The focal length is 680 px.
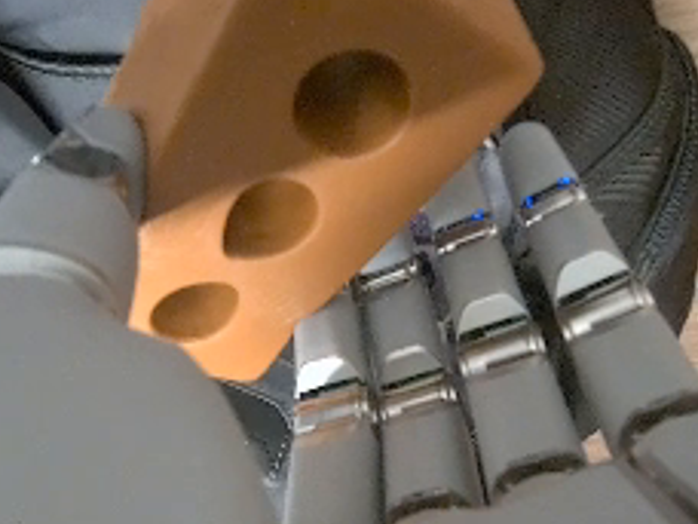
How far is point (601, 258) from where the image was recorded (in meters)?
0.12

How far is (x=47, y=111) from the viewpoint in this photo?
364 millimetres

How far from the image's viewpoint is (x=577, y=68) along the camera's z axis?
209 millimetres

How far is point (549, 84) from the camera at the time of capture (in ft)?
0.68

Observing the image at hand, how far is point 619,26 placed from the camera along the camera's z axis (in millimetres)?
210

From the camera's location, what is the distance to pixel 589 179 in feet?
0.77
